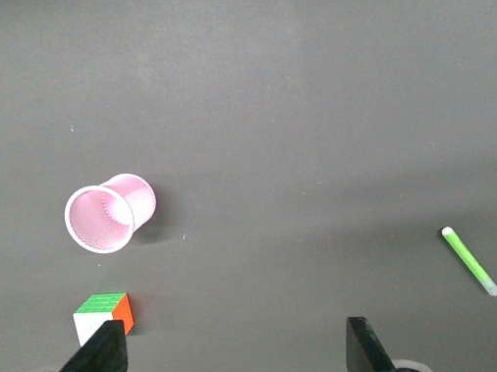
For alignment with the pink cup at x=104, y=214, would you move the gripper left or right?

I'm going with left.

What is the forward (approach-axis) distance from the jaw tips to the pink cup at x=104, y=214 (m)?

0.390 m ahead.

